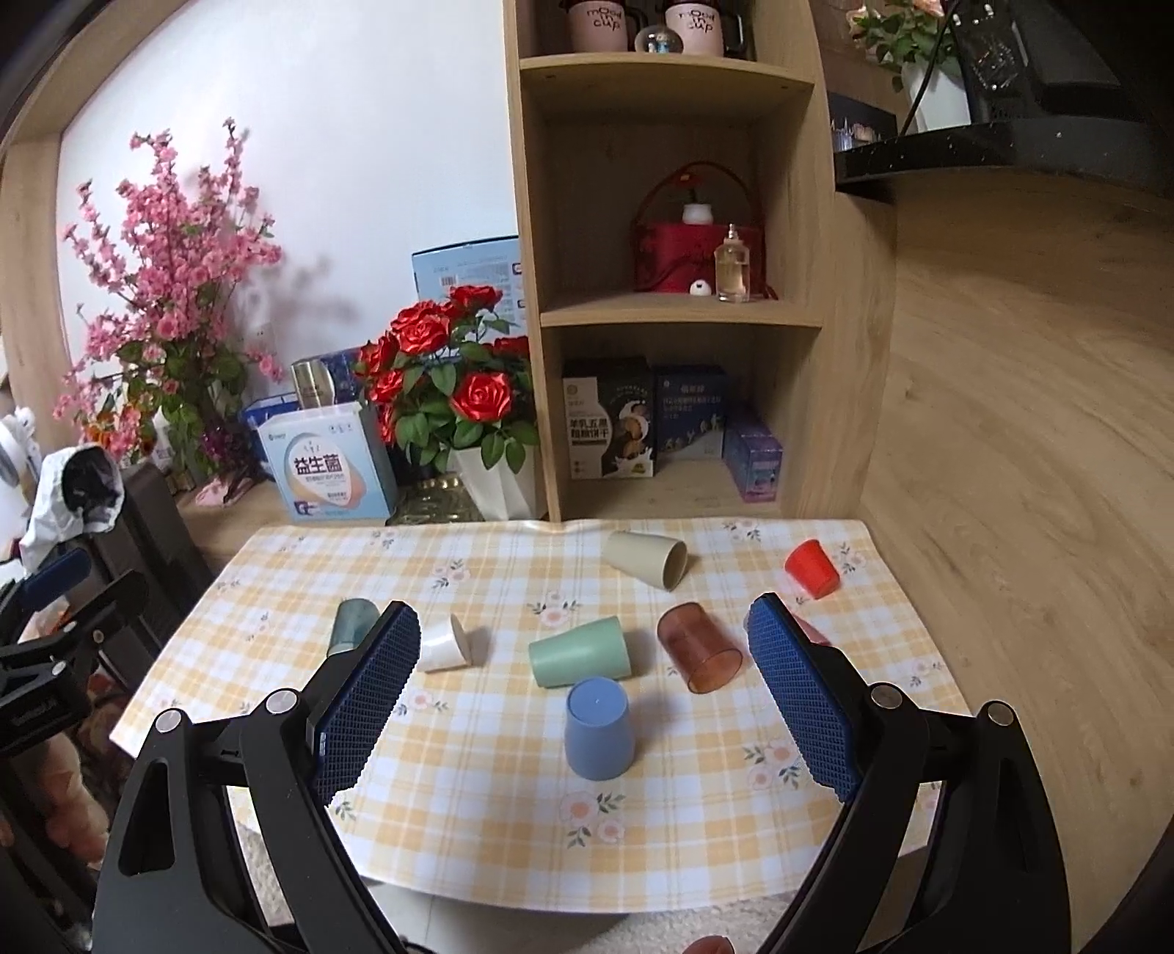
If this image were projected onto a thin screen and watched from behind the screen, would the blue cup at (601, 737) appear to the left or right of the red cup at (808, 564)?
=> right
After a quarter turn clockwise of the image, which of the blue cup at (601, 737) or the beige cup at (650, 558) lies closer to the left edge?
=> the blue cup
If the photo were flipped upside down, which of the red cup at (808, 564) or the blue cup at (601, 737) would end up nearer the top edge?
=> the blue cup
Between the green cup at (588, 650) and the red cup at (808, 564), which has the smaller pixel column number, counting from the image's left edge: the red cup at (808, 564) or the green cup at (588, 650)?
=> the green cup
